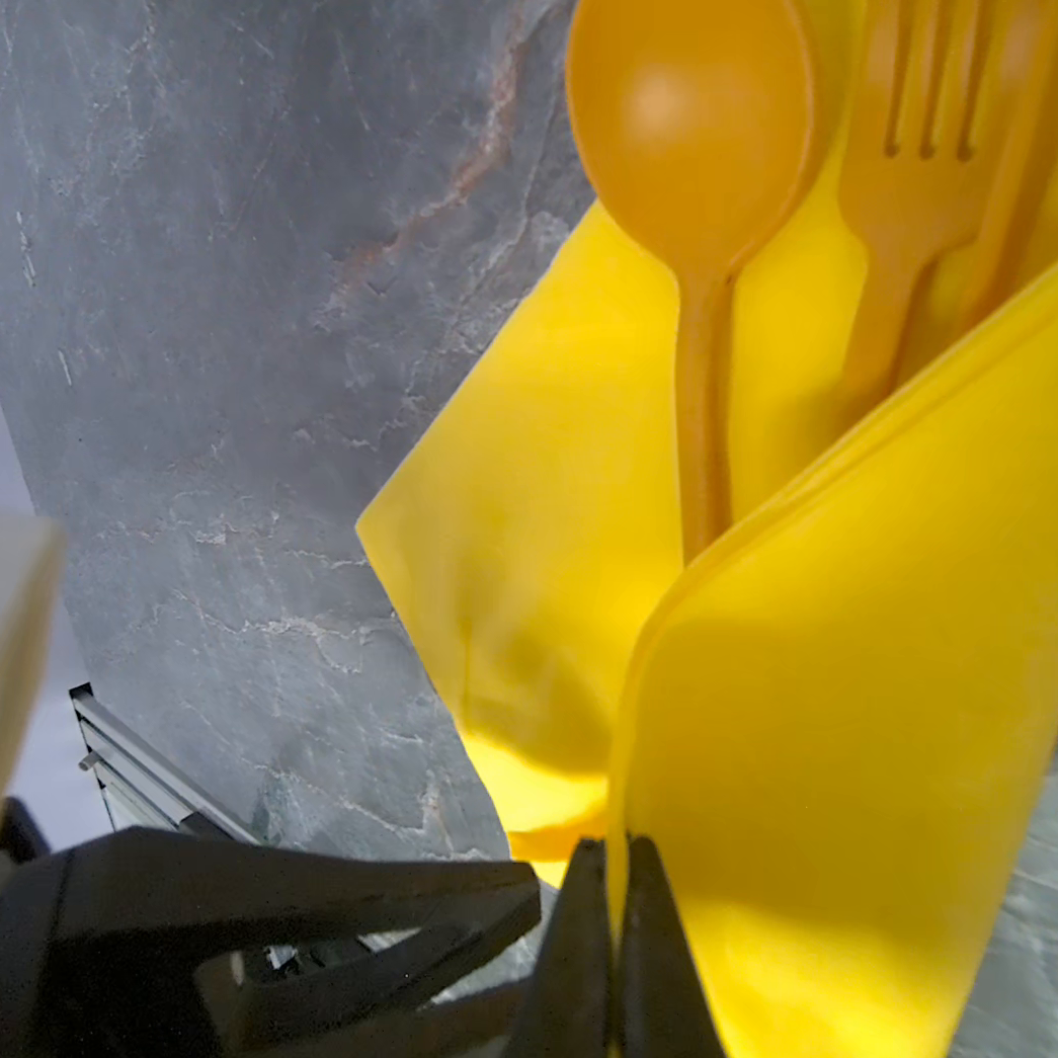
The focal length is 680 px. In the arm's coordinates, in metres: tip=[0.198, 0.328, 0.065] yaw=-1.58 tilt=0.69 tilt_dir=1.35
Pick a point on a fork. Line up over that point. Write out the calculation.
Fork: pixel (942, 109)
Spot straight below the gripper: (773, 686)
Gap right in the picture ≈ 0.018 m
Gap up in the picture ≈ 0.093 m
Picture right, in the arm's axes = (cos(yaw), sin(yaw)) = (cos(-1.58), sin(-1.58)) = (-0.009, -1.000)
Picture up, in the arm's axes = (-sin(yaw), cos(yaw)) = (1.000, -0.009)
Move = gap right × picture right + gap up × picture up = 0.018 × (-0.009, -1.000) + 0.093 × (1.000, -0.009) = (0.093, -0.019) m
Goal = tip + move = (0.198, 0.328) + (0.093, -0.019) = (0.291, 0.309) m
Length of the move = √(0.093² + (-0.019)²) = 0.095 m
Lined up before moving (within 0.02 m)? 0.095 ≥ 0.02, so no
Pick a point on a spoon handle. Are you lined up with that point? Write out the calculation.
Spoon handle: pixel (706, 291)
Spot straight below the gripper: (773, 686)
Gap right in the picture ≈ -0.014 m
Gap up in the picture ≈ 0.071 m
Picture right, in the arm's axes = (cos(yaw), sin(yaw)) = (cos(-1.58), sin(-1.58)) = (-0.009, -1.000)
Picture up, in the arm's axes = (-sin(yaw), cos(yaw)) = (1.000, -0.009)
Move = gap right × picture right + gap up × picture up = -0.014 × (-0.009, -1.000) + 0.071 × (1.000, -0.009) = (0.071, 0.013) m
Goal = tip + move = (0.198, 0.328) + (0.071, 0.013) = (0.269, 0.341) m
Length of the move = √(0.071² + 0.013²) = 0.072 m
Lined up (within 0.02 m)? 0.072 ≥ 0.02, so no
